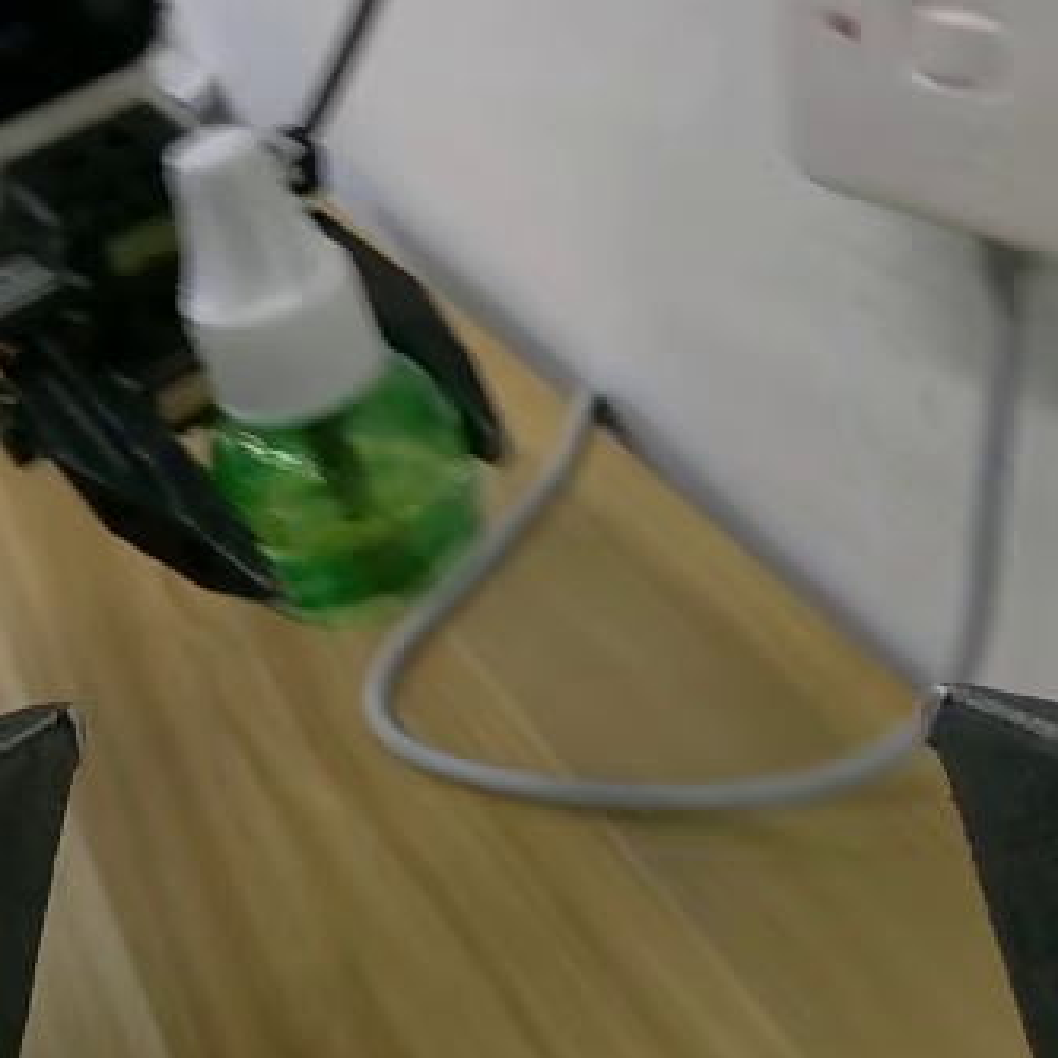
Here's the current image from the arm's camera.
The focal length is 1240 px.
Q1. Would someone who claims the green bottle at pixel (x=344, y=462) lies left of the image centre be mistaken?
A1. no

Q2. Moving the green bottle at pixel (x=344, y=462) away from the photo's centre by pulling: which side is the puller on, left or right?
A2. left

